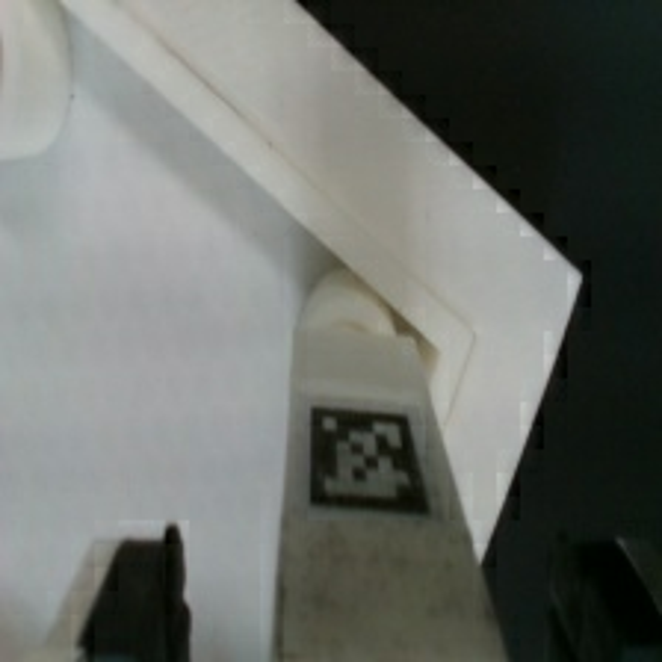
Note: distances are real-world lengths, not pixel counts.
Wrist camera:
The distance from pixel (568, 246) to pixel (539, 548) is 2.3 inches.
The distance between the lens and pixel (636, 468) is 6.2 inches.
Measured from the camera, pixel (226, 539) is 6.4 inches away.
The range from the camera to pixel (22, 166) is 5.8 inches.
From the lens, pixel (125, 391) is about 6.2 inches away.
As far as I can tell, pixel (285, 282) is 5.9 inches from the camera.
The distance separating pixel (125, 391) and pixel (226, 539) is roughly 1.7 inches.
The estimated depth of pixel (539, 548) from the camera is 6.4 inches.
